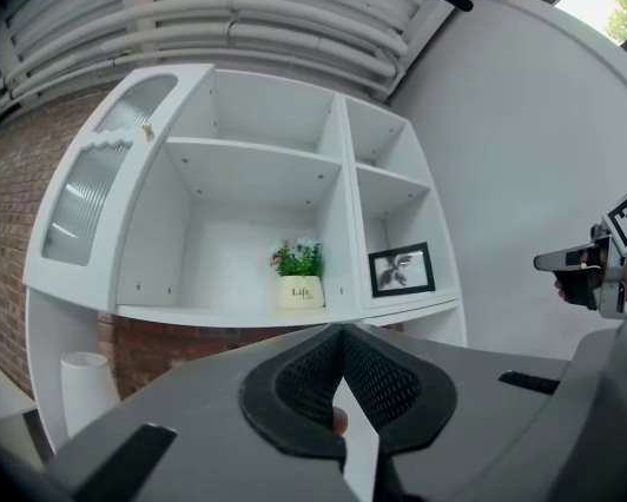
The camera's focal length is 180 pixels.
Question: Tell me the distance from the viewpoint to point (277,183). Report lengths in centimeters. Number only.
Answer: 43

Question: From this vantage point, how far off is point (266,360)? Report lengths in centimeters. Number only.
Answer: 7

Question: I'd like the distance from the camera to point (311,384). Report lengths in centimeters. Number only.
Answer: 8

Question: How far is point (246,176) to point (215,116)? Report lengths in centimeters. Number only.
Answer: 34

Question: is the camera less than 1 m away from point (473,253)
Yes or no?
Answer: Yes.

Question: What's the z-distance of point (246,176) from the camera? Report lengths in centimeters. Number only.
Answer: 40

